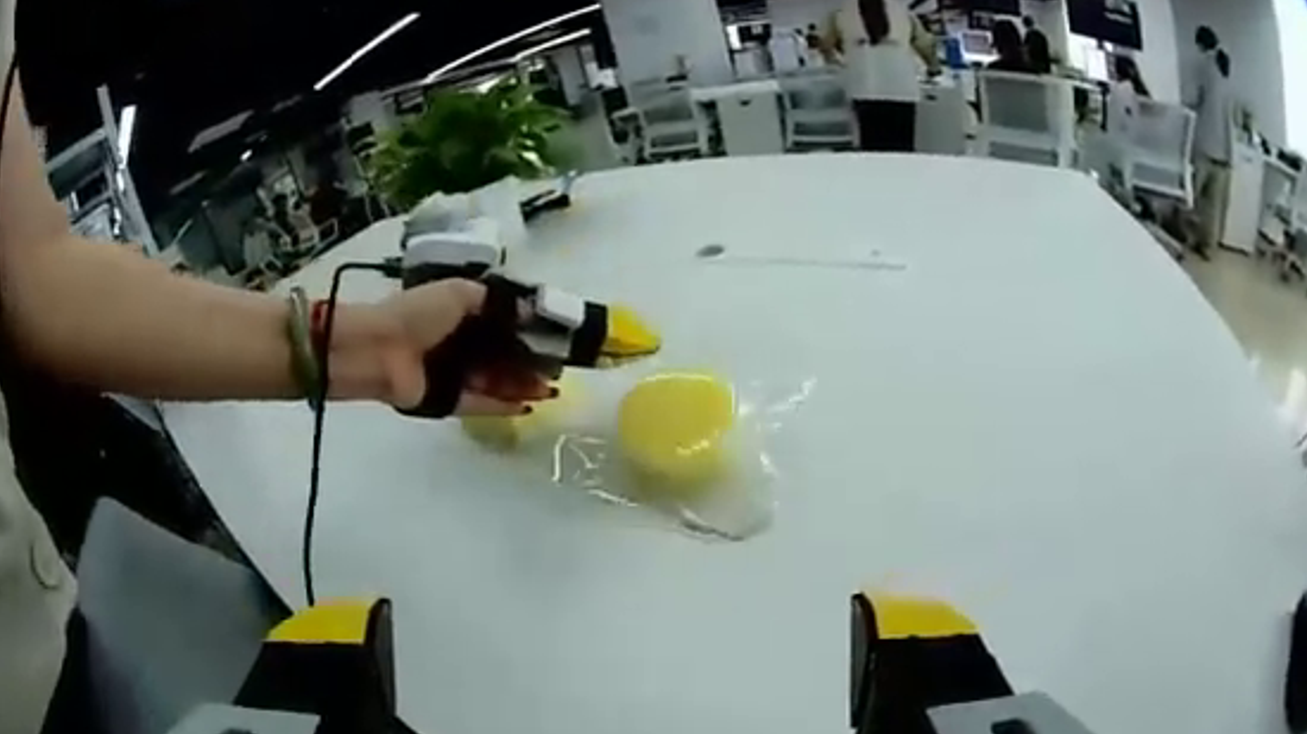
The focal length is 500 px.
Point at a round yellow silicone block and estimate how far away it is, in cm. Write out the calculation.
Location: (678, 414)
Opposite edges: (677, 374), (677, 488)
Apparent span = 488 − 374 = 114 px
True span ≈ 7.7 cm
Distance from the camera = focal length × true span / apparent span = 500 × 7.7 / 114 = 33.8 cm
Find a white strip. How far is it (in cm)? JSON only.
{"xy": [409, 17], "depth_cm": 411.9}
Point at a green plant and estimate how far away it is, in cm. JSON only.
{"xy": [466, 141], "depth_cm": 73.5}
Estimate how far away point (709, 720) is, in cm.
19.3
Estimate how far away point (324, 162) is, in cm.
495.4
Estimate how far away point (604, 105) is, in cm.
491.2
